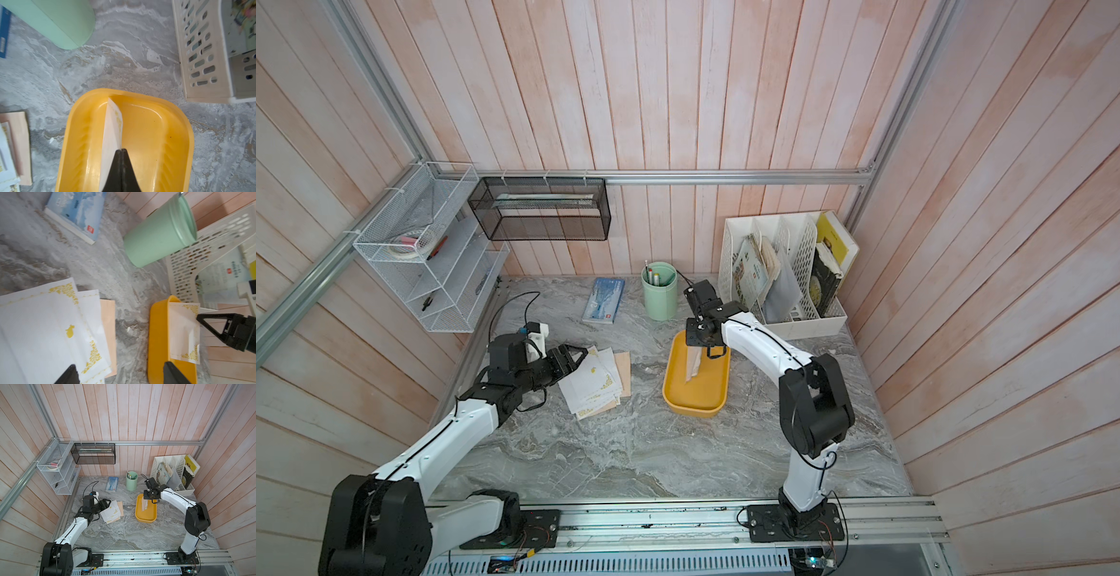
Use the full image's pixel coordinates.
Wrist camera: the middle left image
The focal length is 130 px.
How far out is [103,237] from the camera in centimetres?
30.7

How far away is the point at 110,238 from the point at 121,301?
0.151 m

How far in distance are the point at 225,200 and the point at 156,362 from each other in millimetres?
553

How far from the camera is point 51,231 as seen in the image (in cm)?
21.7

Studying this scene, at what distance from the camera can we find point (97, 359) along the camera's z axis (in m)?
0.211

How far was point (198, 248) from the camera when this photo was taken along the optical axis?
1.541 ft

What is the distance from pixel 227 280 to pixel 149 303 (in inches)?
11.08

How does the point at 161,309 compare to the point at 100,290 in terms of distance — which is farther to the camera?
the point at 161,309

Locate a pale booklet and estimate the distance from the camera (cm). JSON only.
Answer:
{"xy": [225, 274], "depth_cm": 44.6}

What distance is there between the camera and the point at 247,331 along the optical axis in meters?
0.251

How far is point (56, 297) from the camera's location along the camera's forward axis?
0.607 ft

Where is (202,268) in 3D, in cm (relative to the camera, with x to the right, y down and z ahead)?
(25.1, -6.0, 44.7)

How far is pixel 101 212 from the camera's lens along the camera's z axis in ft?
0.974

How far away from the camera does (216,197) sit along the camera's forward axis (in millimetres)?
465

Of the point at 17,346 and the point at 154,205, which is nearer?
the point at 17,346

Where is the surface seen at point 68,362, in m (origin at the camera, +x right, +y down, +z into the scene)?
(-0.089, 0.104, 0.176)

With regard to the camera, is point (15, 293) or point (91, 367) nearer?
point (15, 293)

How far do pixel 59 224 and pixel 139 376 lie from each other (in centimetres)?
33.7
